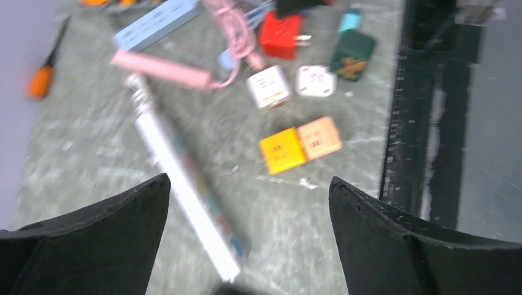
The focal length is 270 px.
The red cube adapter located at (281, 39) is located 0.354 m from the end effector's fingertips.
